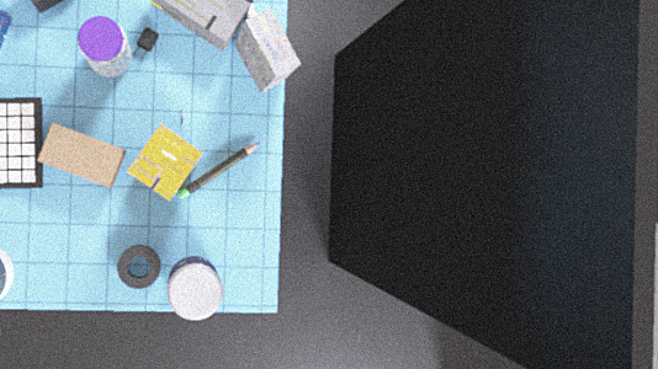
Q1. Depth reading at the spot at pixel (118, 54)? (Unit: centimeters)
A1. 90.3 cm

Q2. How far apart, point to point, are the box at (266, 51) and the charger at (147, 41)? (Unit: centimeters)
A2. 21.9 cm

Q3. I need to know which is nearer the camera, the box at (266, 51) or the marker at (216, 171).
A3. the box

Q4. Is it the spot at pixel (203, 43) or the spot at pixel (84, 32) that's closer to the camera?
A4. the spot at pixel (84, 32)

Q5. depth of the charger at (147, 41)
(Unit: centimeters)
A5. 100.8 cm

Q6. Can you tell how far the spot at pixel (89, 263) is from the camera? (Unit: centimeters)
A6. 101.5 cm

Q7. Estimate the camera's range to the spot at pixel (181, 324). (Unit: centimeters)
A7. 184.7 cm

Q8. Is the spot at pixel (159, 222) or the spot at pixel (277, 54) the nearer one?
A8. the spot at pixel (277, 54)

